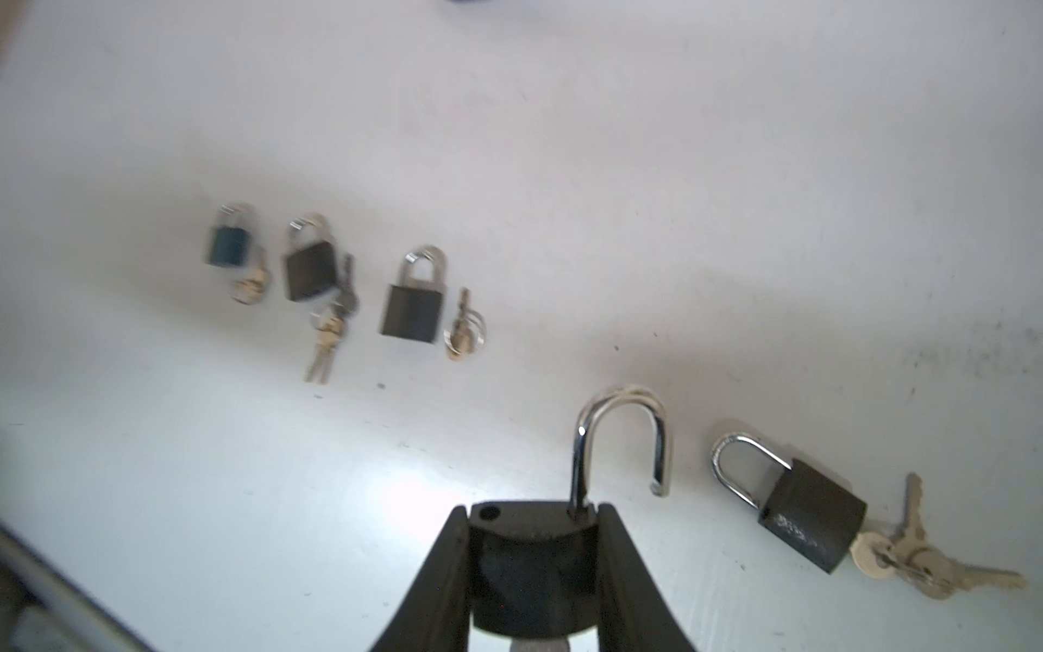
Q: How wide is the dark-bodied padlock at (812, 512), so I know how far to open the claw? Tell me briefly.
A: Close to 1.2 inches.
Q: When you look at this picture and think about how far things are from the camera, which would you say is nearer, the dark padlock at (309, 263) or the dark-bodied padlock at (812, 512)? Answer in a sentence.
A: That would be the dark-bodied padlock.
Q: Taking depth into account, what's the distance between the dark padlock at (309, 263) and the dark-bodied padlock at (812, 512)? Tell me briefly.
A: 11.5 inches or so.
